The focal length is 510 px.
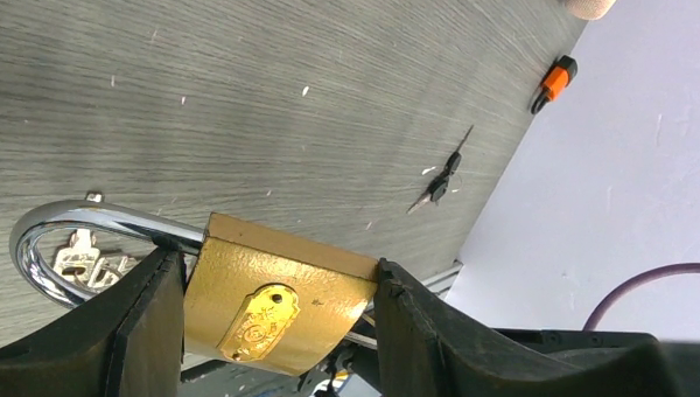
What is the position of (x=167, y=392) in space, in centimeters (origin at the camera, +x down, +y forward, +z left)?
(4.3, 10.7, 4.0)

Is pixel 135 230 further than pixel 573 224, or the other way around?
pixel 573 224

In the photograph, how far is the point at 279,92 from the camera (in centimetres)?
25.4

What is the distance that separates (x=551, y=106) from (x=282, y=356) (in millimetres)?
668

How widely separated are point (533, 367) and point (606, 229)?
707mm

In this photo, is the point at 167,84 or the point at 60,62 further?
the point at 167,84

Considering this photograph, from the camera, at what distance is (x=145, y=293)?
0.103 meters

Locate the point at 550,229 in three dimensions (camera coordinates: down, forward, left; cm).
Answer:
(4.4, 73.6, -27.8)

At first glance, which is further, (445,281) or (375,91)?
(445,281)

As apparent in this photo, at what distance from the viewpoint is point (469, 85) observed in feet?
1.513

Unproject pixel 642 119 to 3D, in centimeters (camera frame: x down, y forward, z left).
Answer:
(-10.0, 68.1, -37.0)

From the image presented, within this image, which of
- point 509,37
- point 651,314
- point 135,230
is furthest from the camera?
point 651,314

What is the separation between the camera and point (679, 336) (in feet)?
2.190

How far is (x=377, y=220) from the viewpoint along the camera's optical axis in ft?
1.466

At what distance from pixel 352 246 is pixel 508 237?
0.403 metres

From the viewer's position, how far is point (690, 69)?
657mm

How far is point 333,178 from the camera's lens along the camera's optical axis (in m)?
0.344

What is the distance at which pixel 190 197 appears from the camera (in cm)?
23.9

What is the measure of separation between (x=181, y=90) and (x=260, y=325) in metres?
0.108

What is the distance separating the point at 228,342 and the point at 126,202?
9.2 centimetres

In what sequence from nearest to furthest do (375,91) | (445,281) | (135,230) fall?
(135,230)
(375,91)
(445,281)

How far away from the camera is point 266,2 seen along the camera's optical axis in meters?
0.217

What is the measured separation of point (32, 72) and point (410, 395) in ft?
0.480
